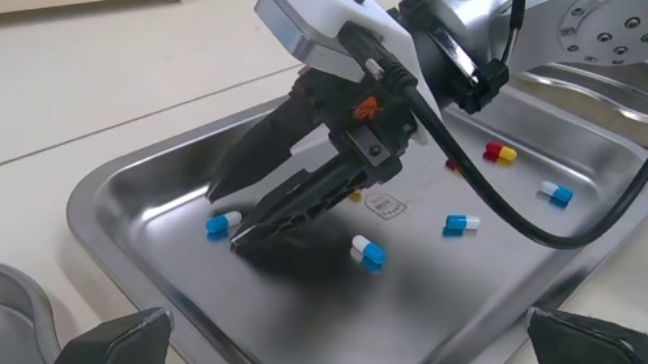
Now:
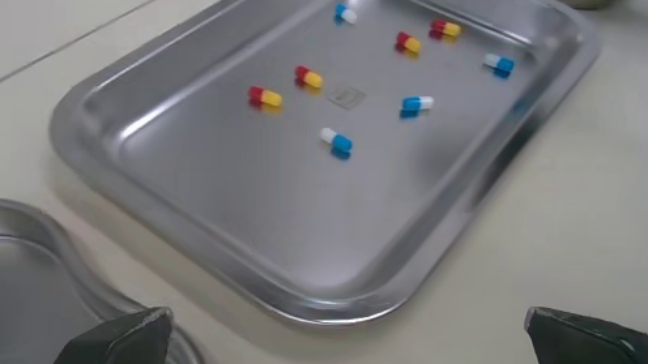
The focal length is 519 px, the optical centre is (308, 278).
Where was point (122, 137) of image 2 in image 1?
[142, 220]
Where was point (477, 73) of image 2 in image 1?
[532, 200]
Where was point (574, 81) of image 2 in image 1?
[640, 218]
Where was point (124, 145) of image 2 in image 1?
[144, 229]
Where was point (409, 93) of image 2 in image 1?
[455, 211]
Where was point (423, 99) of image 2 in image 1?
[470, 219]
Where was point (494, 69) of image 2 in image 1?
[550, 198]
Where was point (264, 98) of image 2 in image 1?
hidden
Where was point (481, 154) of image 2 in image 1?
[529, 285]
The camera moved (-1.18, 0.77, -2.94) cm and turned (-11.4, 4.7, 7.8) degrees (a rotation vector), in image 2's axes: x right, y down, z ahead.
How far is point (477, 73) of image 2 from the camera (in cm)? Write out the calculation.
Match in image 1: (532, 200)
Lens distortion: small
With the camera's turn undone = (532, 200) rotated by (11.4, -4.7, -7.8) degrees = (474, 66)
Shift in y = 66 - 73 = -7 px, too small to triangulate
Estimated depth: about 33.5 cm
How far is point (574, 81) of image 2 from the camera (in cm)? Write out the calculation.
Match in image 1: (640, 218)
Lens distortion: small
With the camera's turn undone = (640, 218) rotated by (11.4, -4.7, -7.8) degrees = (580, 72)
Shift in y = 72 - 81 = -9 px, too small to triangulate
Estimated depth: about 29.6 cm
